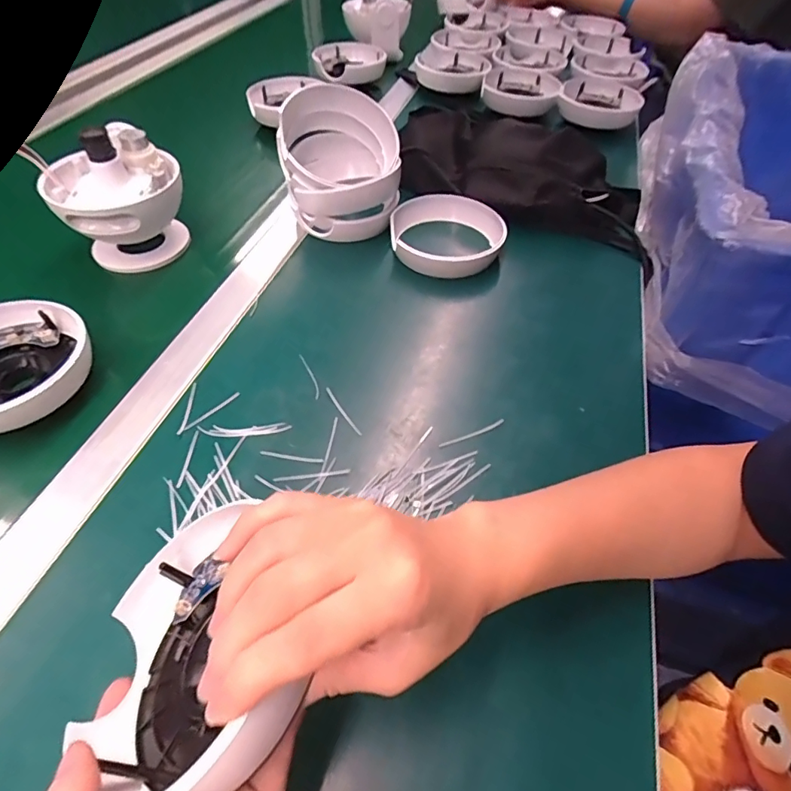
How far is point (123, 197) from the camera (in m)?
0.413
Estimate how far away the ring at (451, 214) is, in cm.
49.4
